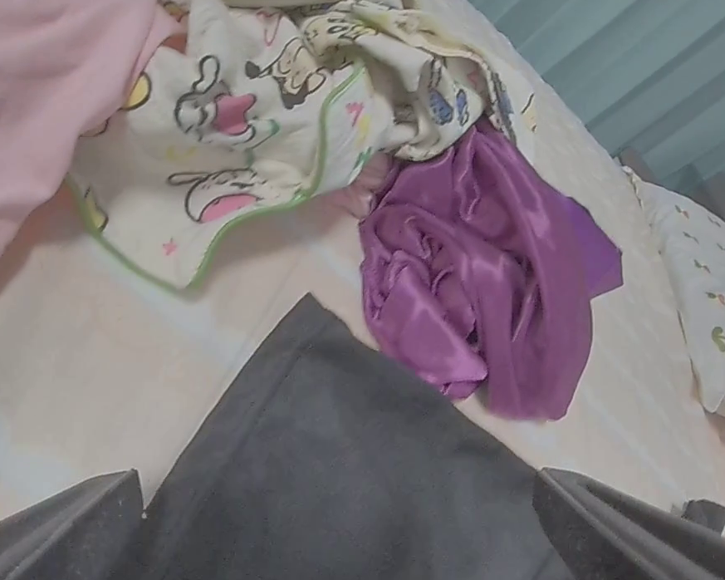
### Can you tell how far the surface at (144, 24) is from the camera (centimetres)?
I'd say 12.3 centimetres.

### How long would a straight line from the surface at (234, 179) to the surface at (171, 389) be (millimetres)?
Just about 88 millimetres.

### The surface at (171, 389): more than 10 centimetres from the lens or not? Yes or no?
yes

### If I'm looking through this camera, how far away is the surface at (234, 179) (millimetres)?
Approximately 172 millimetres.

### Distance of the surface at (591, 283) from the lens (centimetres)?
Looks like 24.1 centimetres.

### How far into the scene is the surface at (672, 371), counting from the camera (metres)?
Looks like 0.513 metres.

